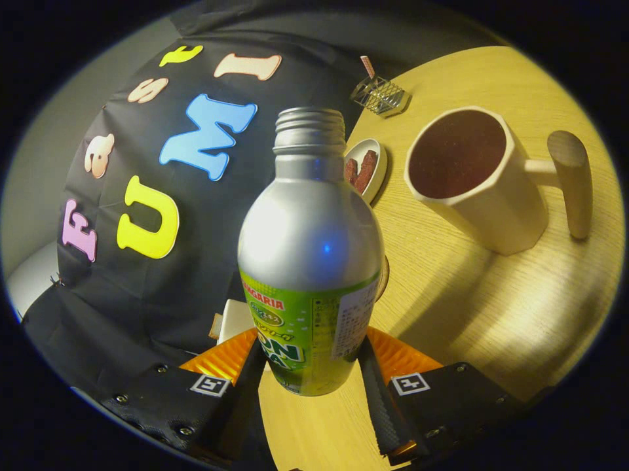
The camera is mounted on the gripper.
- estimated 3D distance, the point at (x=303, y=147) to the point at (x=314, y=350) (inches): 4
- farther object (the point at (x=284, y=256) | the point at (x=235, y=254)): point at (x=235, y=254)
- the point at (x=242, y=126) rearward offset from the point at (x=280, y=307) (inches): 21
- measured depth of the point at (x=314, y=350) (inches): 3
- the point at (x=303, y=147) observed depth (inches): 3
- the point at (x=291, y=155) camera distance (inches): 3
